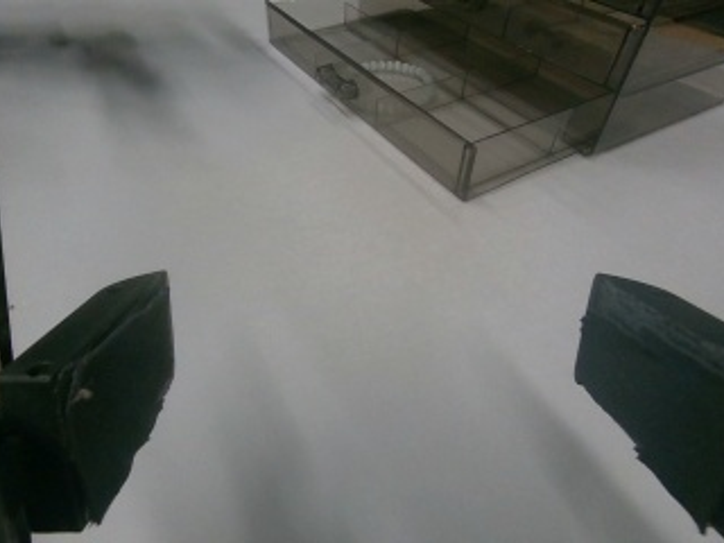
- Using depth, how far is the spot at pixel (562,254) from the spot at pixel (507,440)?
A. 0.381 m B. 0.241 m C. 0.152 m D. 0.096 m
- D
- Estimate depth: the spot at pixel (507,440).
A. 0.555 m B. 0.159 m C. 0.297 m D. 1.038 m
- B
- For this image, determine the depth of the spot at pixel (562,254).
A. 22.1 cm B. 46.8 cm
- A
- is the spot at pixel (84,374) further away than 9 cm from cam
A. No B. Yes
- A
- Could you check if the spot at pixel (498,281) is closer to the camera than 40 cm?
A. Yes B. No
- A
